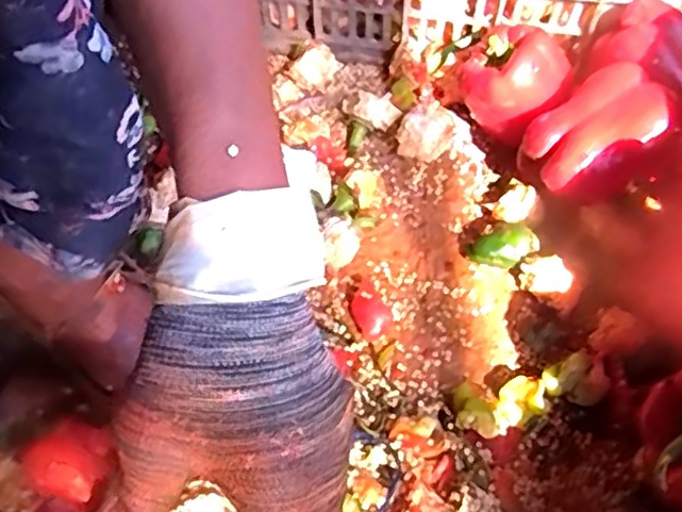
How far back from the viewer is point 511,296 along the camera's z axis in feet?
1.64

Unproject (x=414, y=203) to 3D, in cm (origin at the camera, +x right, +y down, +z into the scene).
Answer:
(6.1, -4.3, 55.7)

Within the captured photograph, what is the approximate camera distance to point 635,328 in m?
0.44

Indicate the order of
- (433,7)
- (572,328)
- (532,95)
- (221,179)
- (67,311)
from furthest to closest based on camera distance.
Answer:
(433,7)
(532,95)
(572,328)
(67,311)
(221,179)

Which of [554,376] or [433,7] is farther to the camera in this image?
[433,7]

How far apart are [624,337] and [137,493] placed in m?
0.33

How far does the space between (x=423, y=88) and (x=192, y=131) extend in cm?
38.9

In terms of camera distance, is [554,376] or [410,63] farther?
[410,63]

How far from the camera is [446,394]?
455 millimetres

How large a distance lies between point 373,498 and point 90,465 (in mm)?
177

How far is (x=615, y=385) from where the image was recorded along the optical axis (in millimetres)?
433

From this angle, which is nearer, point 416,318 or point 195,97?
point 195,97

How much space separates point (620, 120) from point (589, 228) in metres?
0.08

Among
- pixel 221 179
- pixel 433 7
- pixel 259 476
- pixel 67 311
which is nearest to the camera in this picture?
pixel 259 476

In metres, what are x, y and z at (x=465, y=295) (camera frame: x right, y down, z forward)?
(0.094, 0.030, 0.503)

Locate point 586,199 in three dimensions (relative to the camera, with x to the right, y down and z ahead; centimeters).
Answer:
(18.7, -4.3, 50.4)

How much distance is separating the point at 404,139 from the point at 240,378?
363mm

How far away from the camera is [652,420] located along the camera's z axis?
0.39 metres

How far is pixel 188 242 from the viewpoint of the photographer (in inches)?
9.60

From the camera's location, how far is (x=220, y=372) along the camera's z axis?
0.790 feet

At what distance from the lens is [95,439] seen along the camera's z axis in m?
0.29

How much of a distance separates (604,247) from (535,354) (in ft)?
0.32

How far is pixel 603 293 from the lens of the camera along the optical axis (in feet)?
1.56
